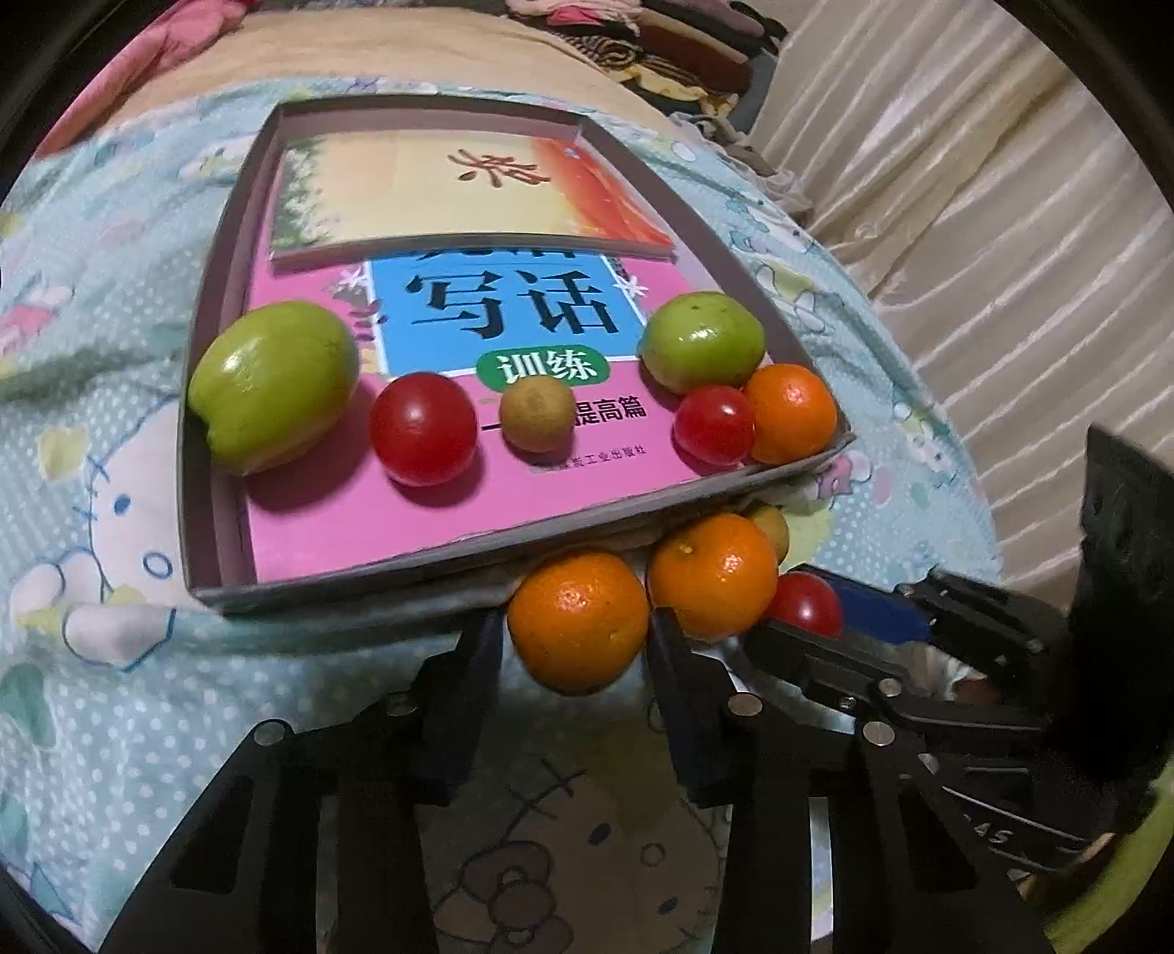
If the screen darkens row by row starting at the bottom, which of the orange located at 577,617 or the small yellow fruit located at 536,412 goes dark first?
the orange

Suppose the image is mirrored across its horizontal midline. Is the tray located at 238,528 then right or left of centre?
left

